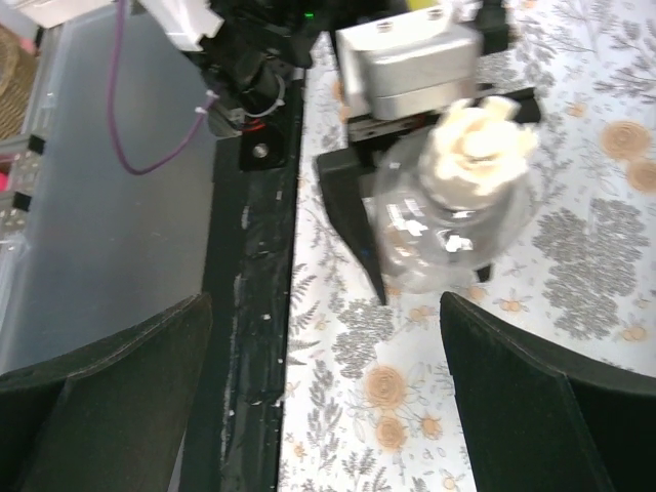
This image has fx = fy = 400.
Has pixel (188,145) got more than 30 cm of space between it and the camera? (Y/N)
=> Y
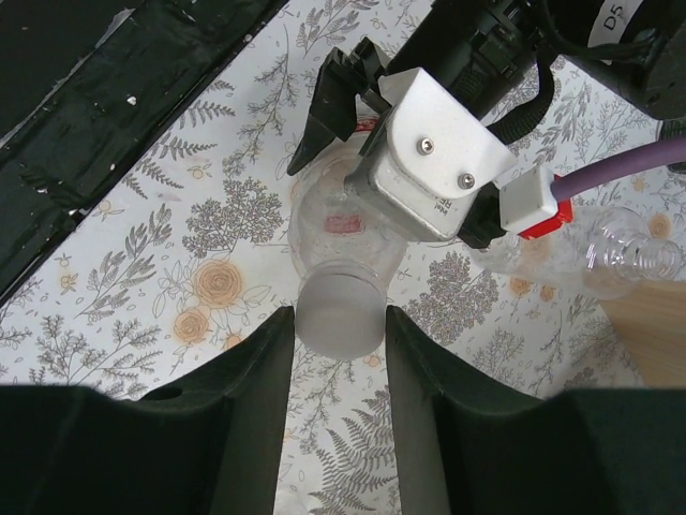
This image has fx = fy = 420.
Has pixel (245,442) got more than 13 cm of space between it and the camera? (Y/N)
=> N
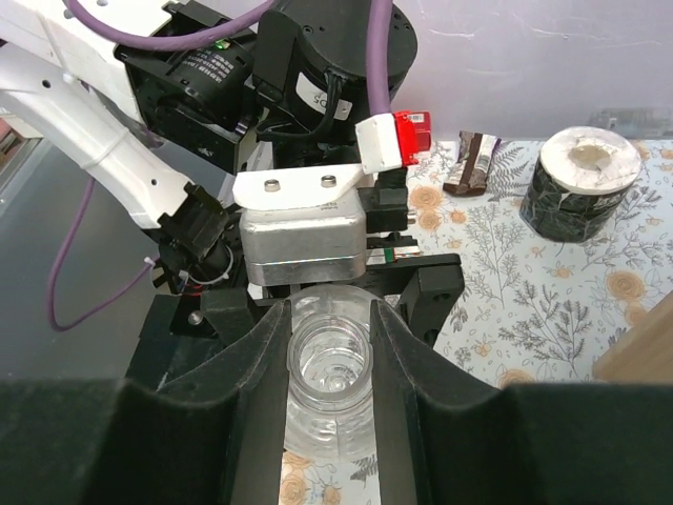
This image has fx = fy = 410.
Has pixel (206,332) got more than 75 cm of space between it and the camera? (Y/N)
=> N
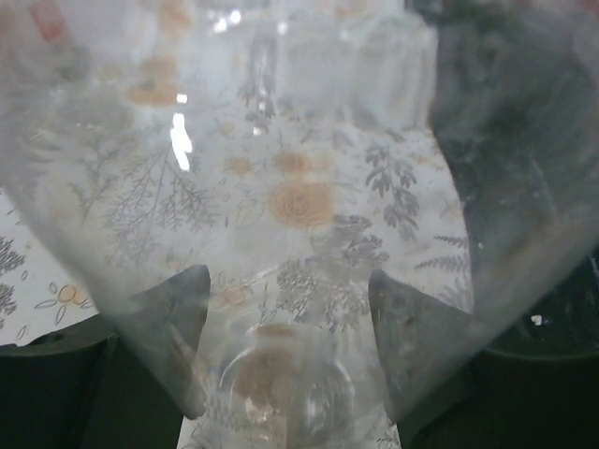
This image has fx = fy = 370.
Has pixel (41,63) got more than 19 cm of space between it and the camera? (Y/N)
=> Y
